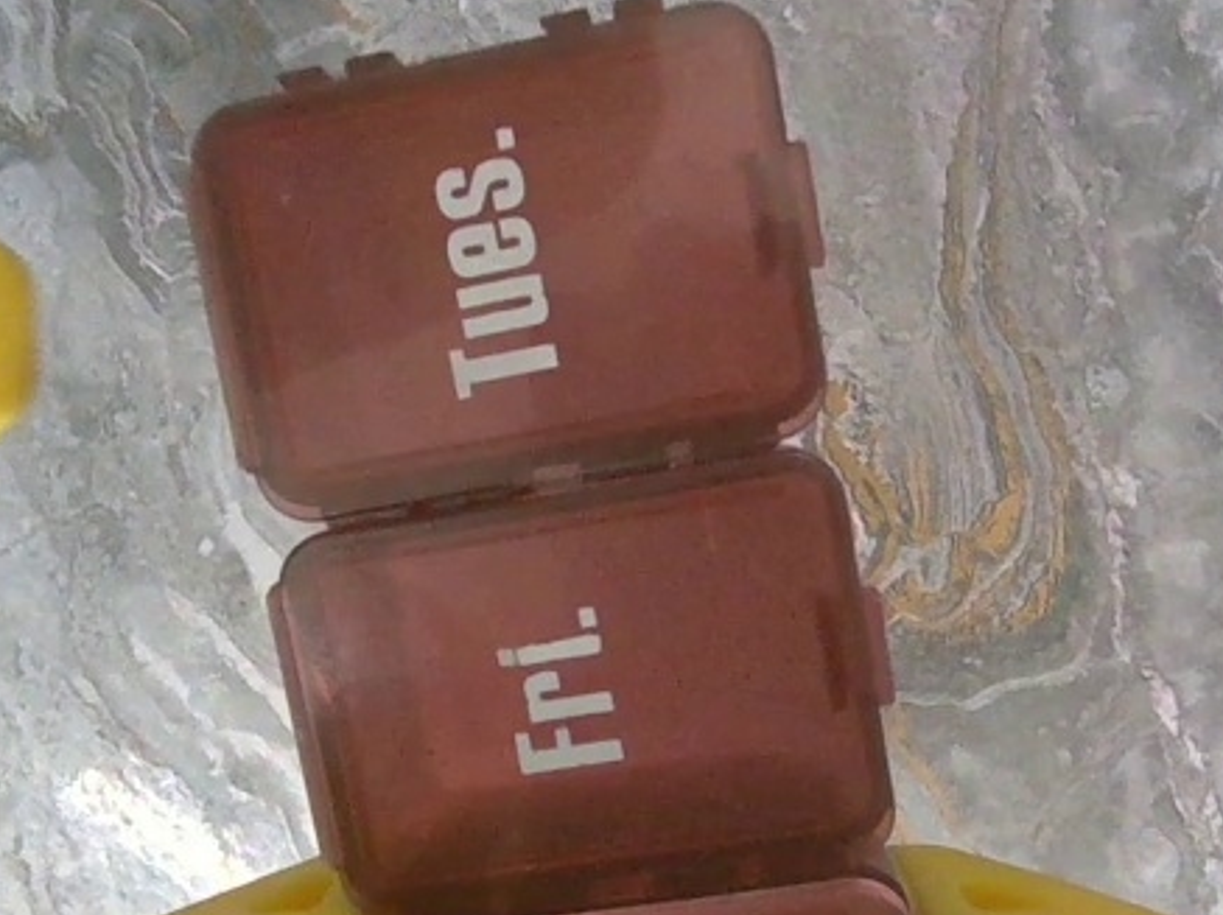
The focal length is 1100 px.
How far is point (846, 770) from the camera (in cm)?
7.0
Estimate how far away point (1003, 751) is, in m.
0.166
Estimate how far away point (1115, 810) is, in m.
0.165
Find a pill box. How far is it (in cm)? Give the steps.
Pixel: (499, 267)
Opposite edges: (214, 325), (814, 199)
Size in the image = √((814 - 214)² + (325 - 199)²) = 613 px
Actual size ≈ 4.1 cm
Distance from the camera = focal length × actual size / size in the image = 1100 × 4.1 / 613 = 7.4 cm
